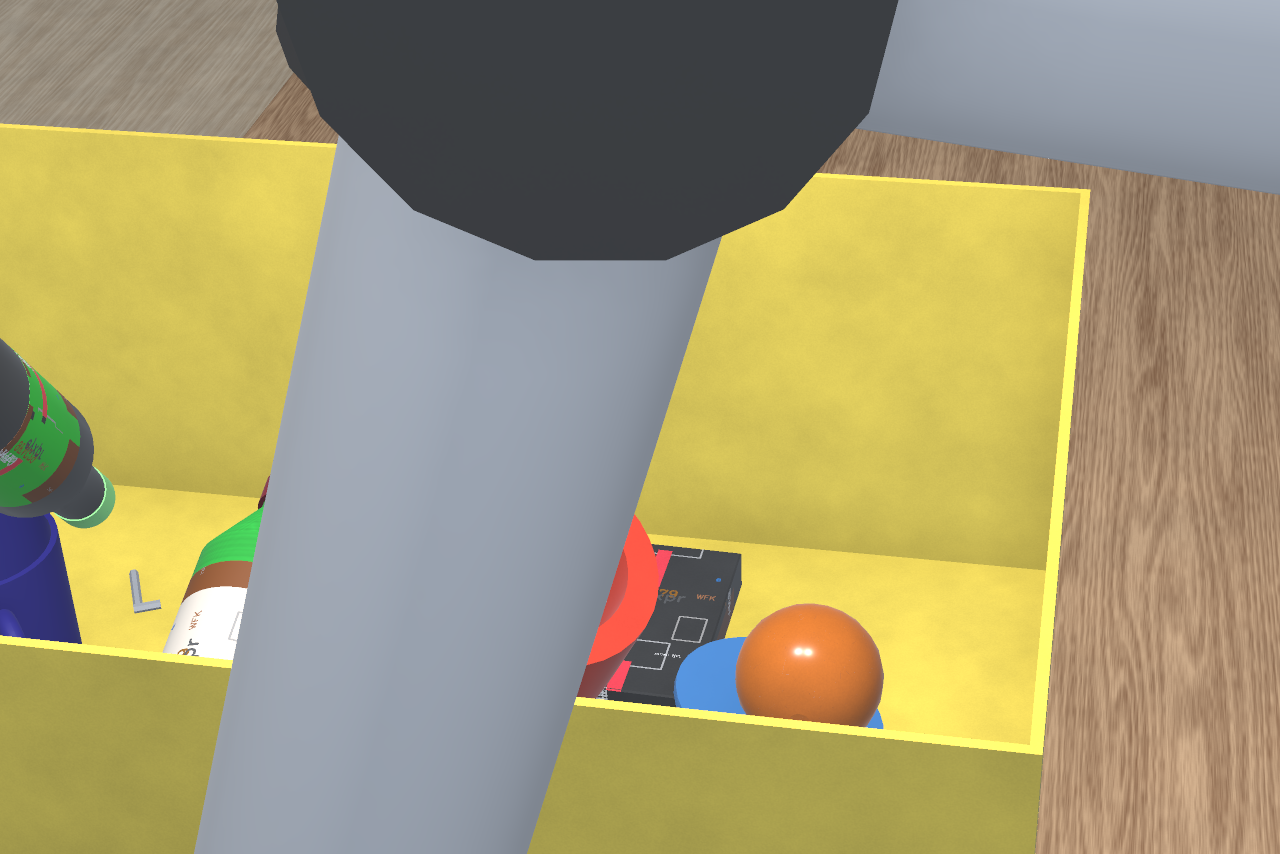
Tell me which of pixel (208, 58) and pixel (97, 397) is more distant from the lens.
Pixel (208, 58), it's more distant.
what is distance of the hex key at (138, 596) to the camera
I'd estimate 116.5 cm.
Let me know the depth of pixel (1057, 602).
Close to 114.9 cm.
